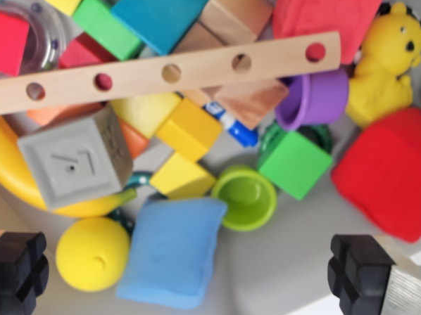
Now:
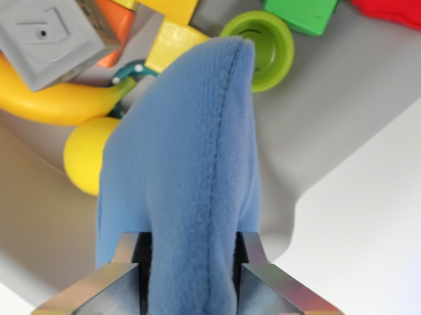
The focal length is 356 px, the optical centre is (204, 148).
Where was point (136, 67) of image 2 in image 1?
[141, 179]
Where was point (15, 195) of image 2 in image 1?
hidden
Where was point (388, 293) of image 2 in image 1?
out of view
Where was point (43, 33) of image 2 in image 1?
[72, 168]
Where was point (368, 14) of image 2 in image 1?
[341, 194]
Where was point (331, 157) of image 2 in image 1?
[285, 307]
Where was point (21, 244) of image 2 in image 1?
out of view
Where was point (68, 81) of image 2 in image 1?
hidden
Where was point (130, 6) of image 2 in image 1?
[149, 138]
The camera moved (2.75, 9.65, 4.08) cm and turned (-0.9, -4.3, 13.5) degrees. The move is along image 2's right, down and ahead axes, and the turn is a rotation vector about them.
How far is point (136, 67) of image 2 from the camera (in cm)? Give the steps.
Match in image 1: (141, 179)
Lens distortion: small
With the camera's turn undone = (141, 179) rotated by (0.9, 4.3, -13.5) degrees = (176, 184)
Disparity in y = 184 - 67 = 117 px
Pixels from centre = 184 - 148 = 36 px
Depth = (focal length × move down - pixels from centre × move ahead) / disparity = (356 × 9.65 - 36 × 4.08) / 117 = (3435.4 - 146.88) / 117 = 3288.52 / 117 = 28.1 cm
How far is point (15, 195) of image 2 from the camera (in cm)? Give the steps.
Match in image 1: hidden, so can't triangulate
Estimated depth ≈ 24.5 cm
